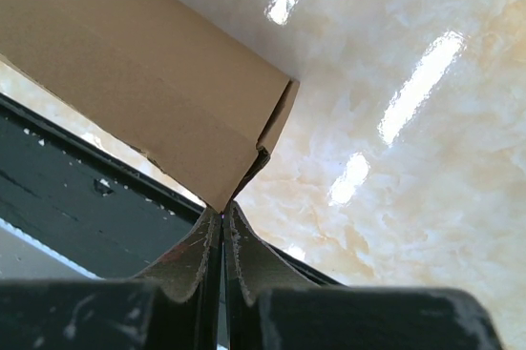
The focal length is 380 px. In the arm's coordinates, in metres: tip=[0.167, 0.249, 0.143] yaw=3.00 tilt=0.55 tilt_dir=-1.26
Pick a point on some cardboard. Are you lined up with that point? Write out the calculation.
Cardboard: pixel (201, 130)
Going straight down, the gripper lands at: (274, 118)
Offset right in the image ≈ -0.009 m
Offset up in the image ≈ 0.031 m (as if seen from straight overhead; perspective puts the point's pixel below the landing spot)
Image right, in the arm's axes = (cos(yaw), sin(yaw)) = (cos(3.00), sin(3.00)) = (-0.990, 0.141)
Image up, in the arm's axes = (-sin(yaw), cos(yaw)) = (-0.141, -0.990)
Move = offset right * image right + offset up * image up = -0.009 * (-0.990, 0.141) + 0.031 * (-0.141, -0.990) = (0.005, -0.032) m
Target = tip + move = (0.167, 0.249) + (0.005, -0.032) = (0.172, 0.217) m
Distance to move = sqrt(0.005^2 + (-0.032)^2) = 0.032 m
Lined up (within 0.02 m)? 0.032 >= 0.02, so no
